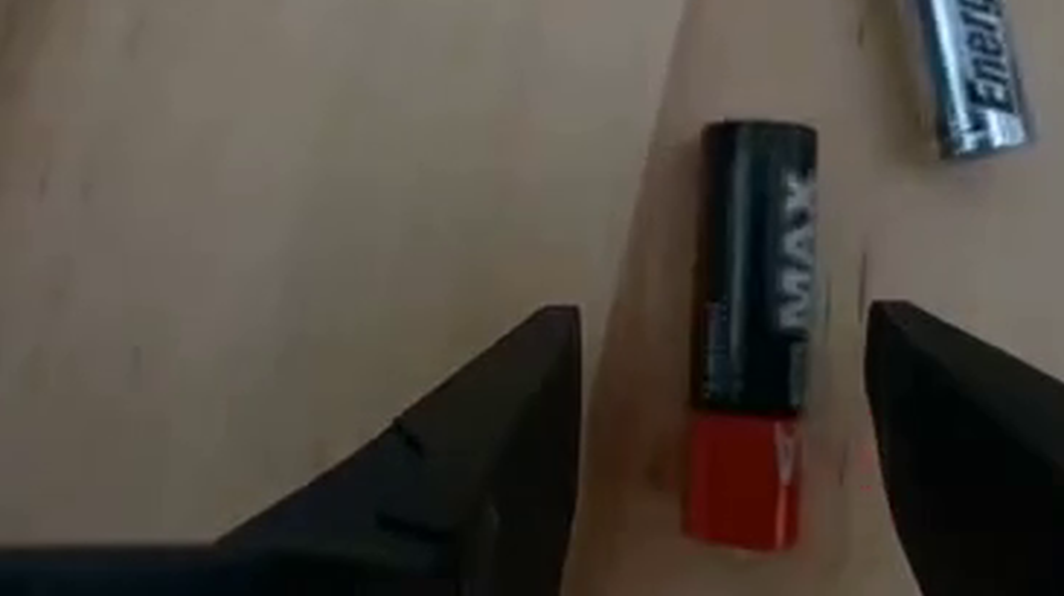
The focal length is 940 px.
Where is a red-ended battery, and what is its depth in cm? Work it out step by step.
Position in the image: (760, 289)
Edge pixels: (744, 547), (764, 123)
Span in the image = √((764 − 744)² + (547 − 123)²) = 424 px
True span ≈ 5.0 cm
Distance from the camera = focal length × true span ÷ span in the image = 940 × 5.0 ÷ 424 = 11.1 cm
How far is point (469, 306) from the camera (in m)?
0.116
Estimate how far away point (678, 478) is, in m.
0.119
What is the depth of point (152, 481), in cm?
10.7
